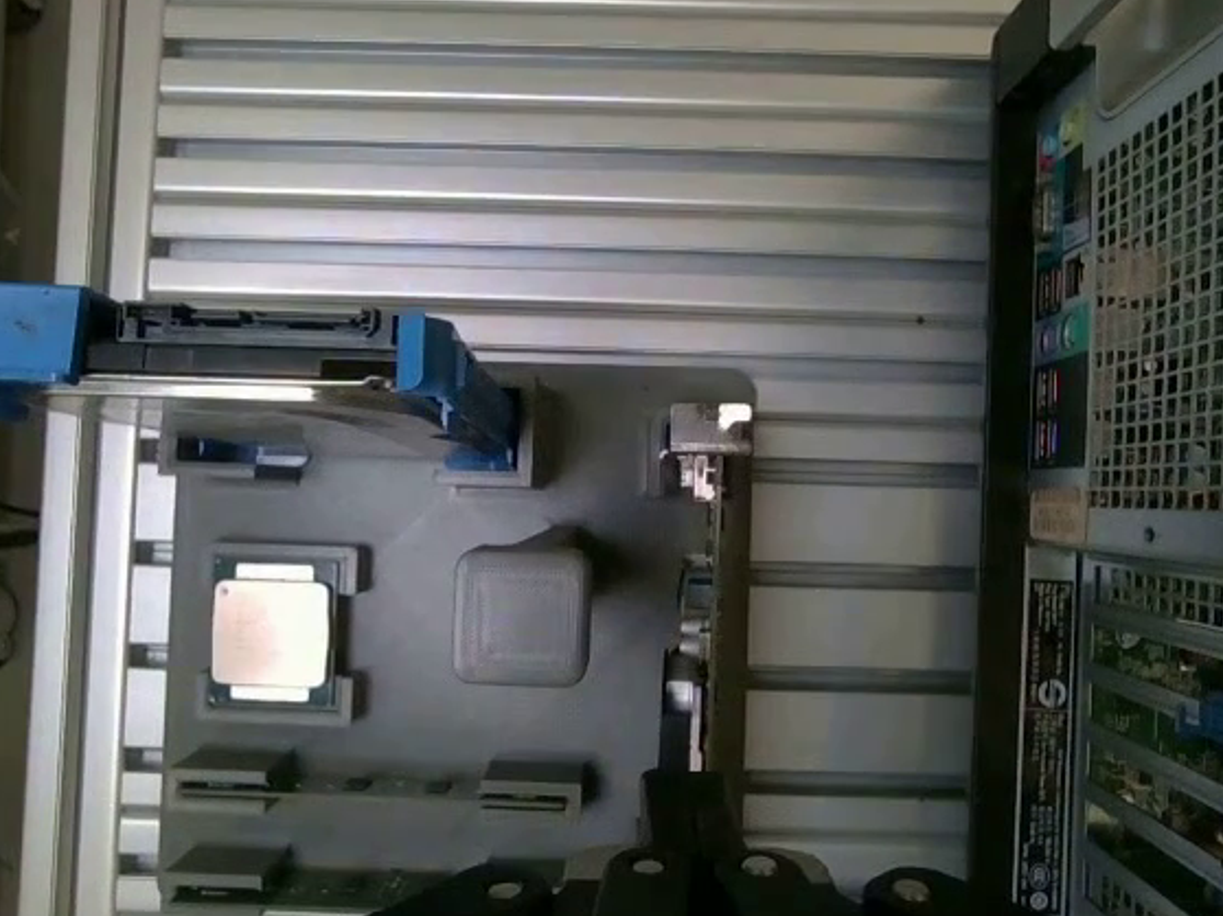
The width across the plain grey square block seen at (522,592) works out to 28 mm.
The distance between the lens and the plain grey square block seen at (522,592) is 181 mm.
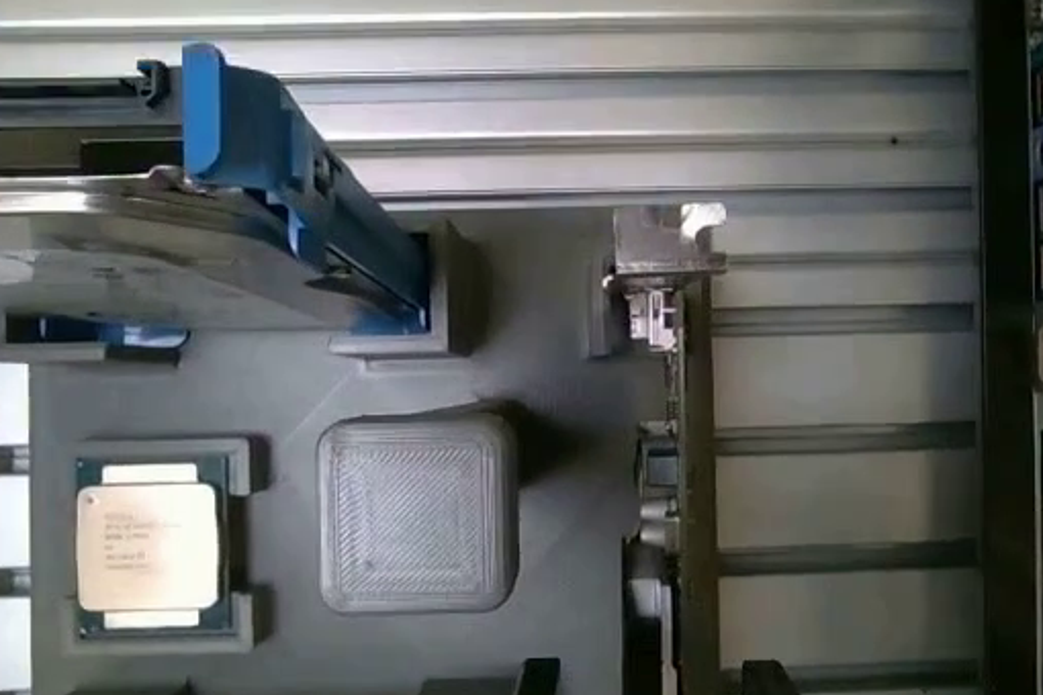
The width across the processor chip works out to 42 mm.
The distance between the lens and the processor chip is 234 mm.
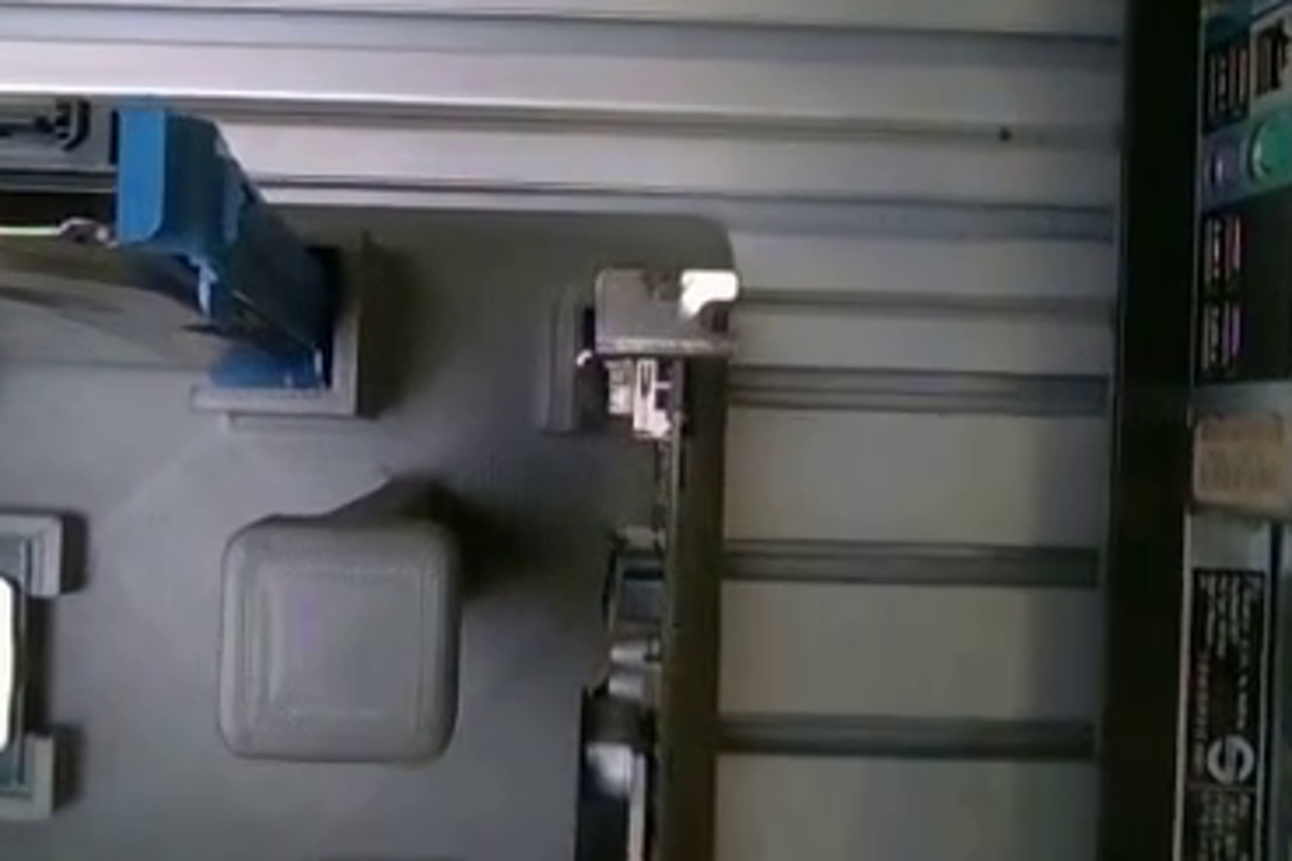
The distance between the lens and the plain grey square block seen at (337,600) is 165 mm.
